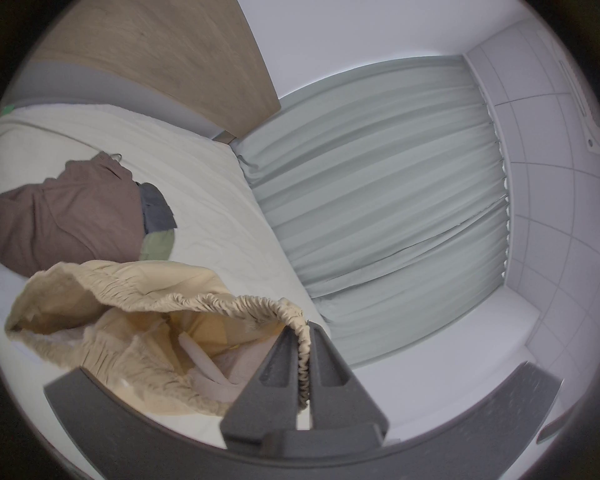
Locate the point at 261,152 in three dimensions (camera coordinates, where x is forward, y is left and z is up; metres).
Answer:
(1.067, 0.278, 0.637)

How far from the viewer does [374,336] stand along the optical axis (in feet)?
5.035

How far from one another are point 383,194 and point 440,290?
121.6cm

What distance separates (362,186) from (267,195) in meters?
0.725

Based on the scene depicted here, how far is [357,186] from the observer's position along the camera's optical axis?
1146 millimetres

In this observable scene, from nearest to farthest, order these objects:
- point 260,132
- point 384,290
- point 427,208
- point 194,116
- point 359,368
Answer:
point 194,116
point 260,132
point 427,208
point 384,290
point 359,368

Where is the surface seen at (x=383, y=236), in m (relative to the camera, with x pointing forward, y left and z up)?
(1.243, -0.692, 0.037)

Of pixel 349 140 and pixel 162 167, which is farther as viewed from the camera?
pixel 349 140

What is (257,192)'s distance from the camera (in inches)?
47.05

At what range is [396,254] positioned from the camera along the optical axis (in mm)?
1263

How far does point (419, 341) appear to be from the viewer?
4.936 feet

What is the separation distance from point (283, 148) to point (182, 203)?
842 mm

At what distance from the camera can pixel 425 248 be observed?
3.860 ft

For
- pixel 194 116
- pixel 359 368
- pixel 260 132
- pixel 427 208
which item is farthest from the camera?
pixel 359 368

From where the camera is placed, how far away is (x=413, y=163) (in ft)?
3.386

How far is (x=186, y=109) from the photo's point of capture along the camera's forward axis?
507 millimetres

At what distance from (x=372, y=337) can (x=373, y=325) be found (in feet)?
0.623

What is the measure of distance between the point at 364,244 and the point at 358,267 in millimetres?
211

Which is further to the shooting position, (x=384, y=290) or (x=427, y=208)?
(x=384, y=290)

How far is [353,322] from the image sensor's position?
1.491 m

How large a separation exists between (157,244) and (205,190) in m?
0.392

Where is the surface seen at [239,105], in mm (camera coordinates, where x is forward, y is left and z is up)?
(702, 330, 746)

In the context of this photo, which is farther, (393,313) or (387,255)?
(393,313)
